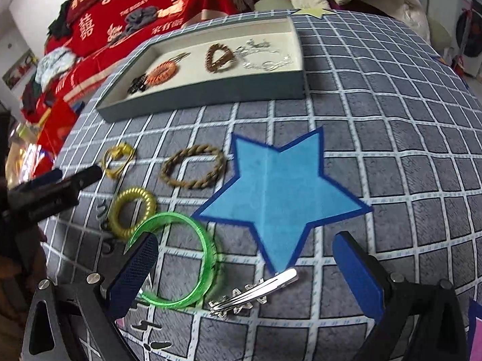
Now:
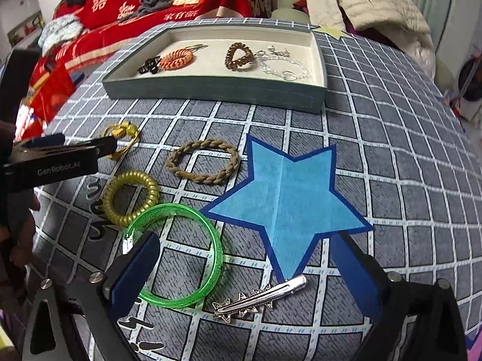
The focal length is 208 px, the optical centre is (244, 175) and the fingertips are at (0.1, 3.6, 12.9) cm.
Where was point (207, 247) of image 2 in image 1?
[201, 248]
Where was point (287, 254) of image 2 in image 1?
[279, 247]
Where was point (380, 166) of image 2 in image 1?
[374, 140]
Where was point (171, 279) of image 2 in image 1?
[173, 282]
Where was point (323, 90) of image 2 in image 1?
[302, 73]
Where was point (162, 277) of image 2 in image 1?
[165, 280]
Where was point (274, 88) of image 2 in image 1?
[254, 82]
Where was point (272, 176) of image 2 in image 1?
[258, 170]
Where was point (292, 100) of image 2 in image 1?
[273, 90]
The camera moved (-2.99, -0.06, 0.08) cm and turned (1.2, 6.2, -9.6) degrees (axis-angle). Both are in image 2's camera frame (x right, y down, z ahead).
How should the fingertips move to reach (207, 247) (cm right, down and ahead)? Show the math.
In image 1: (201, 248)
Lens distortion: small
With the camera's turn undone = (201, 248) rotated by (-1.2, -6.2, 9.6) degrees = (164, 245)
Shift in x = 164 - 207 = -43 px
Pixels from centre = 164 - 244 = -80 px
Depth = (focal length * move right - pixels from centre * move ahead) / shift = (208 * (-2.99) - (-80) * 0.08) / (-43) = (-621.92 - (-6.4)) / (-43) = -615.52 / (-43) = 14.3 cm
Right of the camera ~ -2.7 cm
Down from the camera ~ 5.2 cm
From the fingertips = (right, down, depth) - fingertips = (-2.7, 5.2, 14.3) - (0.1, 3.6, 12.9) = (-2.8, 1.6, 1.4) cm
Would the fingertips close on that exact spot? no
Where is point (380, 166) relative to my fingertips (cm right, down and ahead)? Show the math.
In image 1: (374, 140)
Lens distortion: too large to triangulate
Depth ~ 17.2 cm
Right of the camera ~ 13.4 cm
Down from the camera ~ -0.8 cm
From the fingertips = (right, down, depth) - fingertips = (13.4, -0.8, 17.2) - (0.1, 3.6, 12.9) = (13.3, -4.4, 4.3) cm
Would the fingertips close on that exact spot? no
